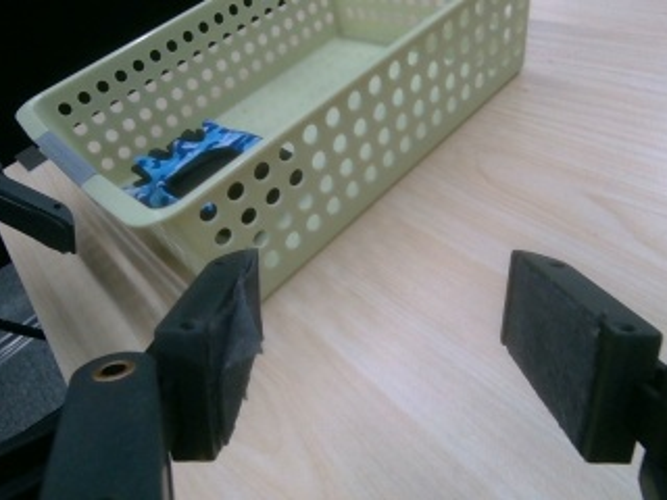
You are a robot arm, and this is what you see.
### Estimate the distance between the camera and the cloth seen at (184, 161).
31.3 cm

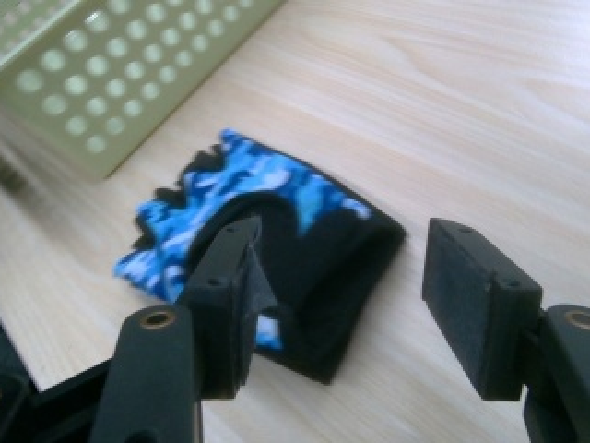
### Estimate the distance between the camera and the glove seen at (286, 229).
16.2 cm

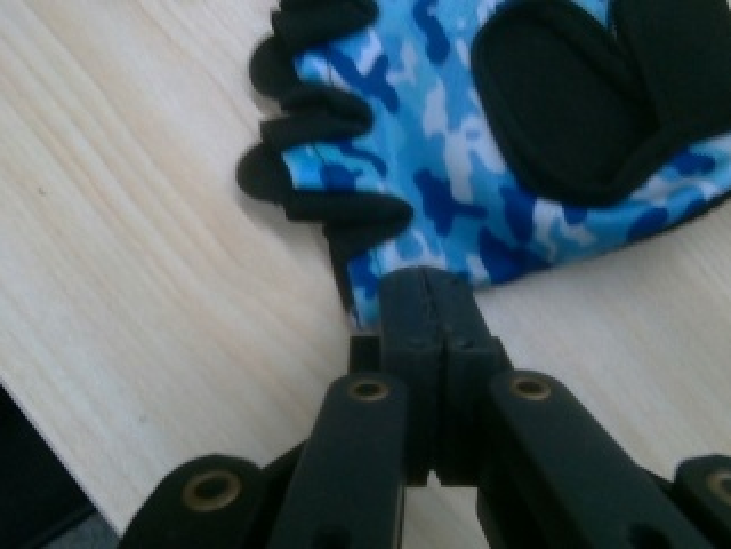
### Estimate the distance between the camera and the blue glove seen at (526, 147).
10.7 cm

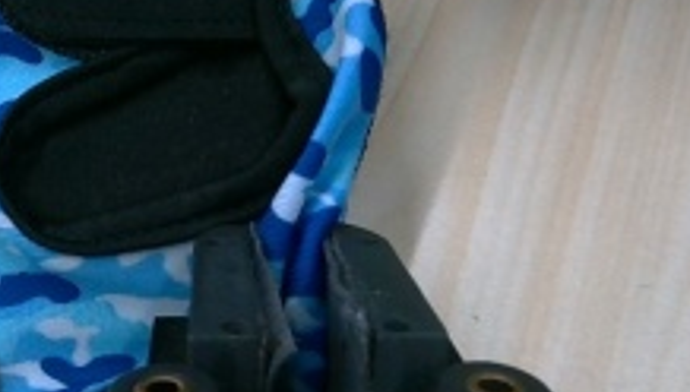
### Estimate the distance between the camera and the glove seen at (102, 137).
9.6 cm

